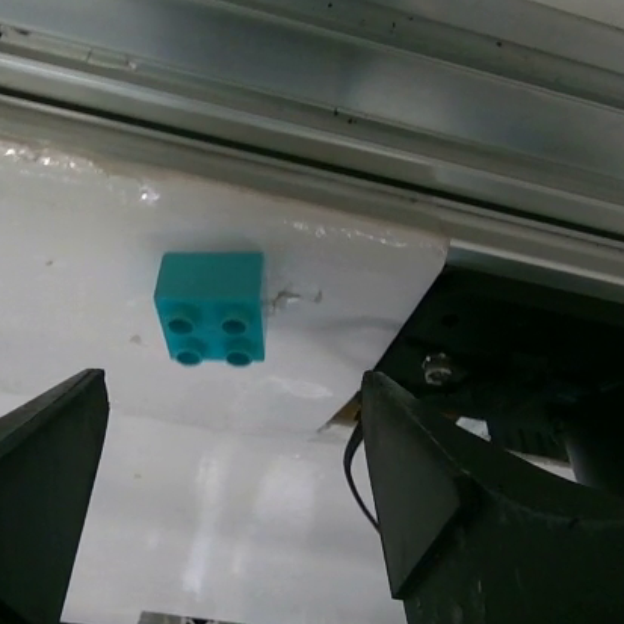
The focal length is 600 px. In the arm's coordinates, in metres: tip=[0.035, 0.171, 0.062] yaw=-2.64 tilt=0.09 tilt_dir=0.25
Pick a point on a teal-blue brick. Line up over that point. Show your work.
Teal-blue brick: at (209, 290)
Where the gripper would land: (245, 291)
Error right in the image ≈ -0.011 m
Error up in the image ≈ -0.001 m
Image right, in the arm's axes = (cos(yaw), sin(yaw)) = (cos(-2.64), sin(-2.64)) = (-0.877, -0.481)
Image up, in the arm's axes = (-sin(yaw), cos(yaw)) = (0.481, -0.877)
Move = error right * image right + error up * image up = -0.011 * (-0.877, -0.481) + (-0.001) * (0.481, -0.877) = (0.009, 0.006) m
New position = tip + move = (0.035, 0.171) + (0.009, 0.006) = (0.044, 0.177) m
Length of the move = sqrt(0.009^2 + 0.006^2) = 0.011 m
Already lined up (within 0.02 m)? 0.011 < 0.02, so yes
